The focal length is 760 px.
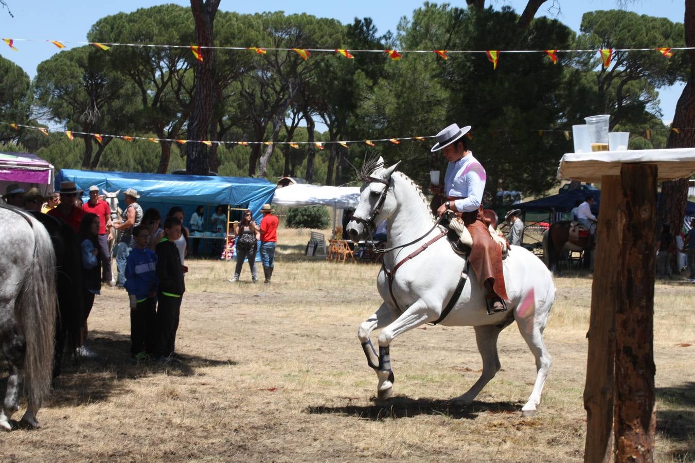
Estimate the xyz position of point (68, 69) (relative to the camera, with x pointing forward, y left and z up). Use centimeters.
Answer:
(4431, 1623, 943)

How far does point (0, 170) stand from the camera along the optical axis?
2045 centimetres

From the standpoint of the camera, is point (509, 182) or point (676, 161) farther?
point (509, 182)

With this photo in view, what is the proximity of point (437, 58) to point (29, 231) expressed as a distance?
71.4 feet

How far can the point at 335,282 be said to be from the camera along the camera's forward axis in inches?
739

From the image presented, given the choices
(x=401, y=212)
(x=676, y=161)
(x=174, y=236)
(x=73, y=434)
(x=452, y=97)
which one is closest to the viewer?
(x=676, y=161)

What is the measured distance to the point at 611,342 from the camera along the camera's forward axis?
171 inches

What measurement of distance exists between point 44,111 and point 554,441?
48729 millimetres

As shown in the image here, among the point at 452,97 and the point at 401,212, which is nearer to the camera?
the point at 401,212

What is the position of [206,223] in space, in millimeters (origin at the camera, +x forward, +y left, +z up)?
(25703, 4769, 269)

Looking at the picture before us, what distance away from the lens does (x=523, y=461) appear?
545cm

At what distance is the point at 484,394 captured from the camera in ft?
25.4

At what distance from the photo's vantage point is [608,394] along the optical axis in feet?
14.2

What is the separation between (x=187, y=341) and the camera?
33.6 ft

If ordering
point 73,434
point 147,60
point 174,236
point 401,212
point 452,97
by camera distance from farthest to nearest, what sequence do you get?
1. point 147,60
2. point 452,97
3. point 174,236
4. point 401,212
5. point 73,434

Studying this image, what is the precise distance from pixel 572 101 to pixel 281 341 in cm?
1797

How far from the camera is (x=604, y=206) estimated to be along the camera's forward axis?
4465 mm

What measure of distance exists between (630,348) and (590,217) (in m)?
19.5

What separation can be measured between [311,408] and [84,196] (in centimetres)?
1724

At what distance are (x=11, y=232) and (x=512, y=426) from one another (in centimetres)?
432

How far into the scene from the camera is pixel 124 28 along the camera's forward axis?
37875 millimetres

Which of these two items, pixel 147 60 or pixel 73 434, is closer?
pixel 73 434

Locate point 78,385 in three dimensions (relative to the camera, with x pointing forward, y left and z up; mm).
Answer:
(7496, 2645, -1510)
